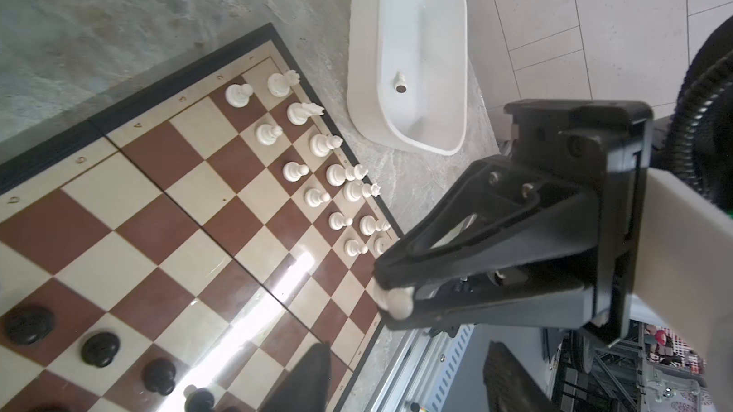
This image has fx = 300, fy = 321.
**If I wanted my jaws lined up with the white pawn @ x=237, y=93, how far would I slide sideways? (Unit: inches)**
Left 5.0 in.

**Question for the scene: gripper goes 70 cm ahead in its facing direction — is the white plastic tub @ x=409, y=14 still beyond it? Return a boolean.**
False

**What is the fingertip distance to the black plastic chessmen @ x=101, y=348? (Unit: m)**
About 0.192 m.

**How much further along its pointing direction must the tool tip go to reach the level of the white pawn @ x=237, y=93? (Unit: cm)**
About 17.5 cm.

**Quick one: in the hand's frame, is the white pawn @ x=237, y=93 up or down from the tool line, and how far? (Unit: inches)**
Up 1.7 in.

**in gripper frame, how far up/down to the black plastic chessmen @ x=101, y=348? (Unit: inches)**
Down 2.6 in.

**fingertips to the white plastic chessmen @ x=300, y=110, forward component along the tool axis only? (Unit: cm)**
About 19.7 cm.

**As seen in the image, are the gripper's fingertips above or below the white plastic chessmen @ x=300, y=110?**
Below.

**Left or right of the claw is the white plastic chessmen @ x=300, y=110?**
Left.

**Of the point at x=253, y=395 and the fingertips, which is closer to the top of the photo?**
The fingertips.

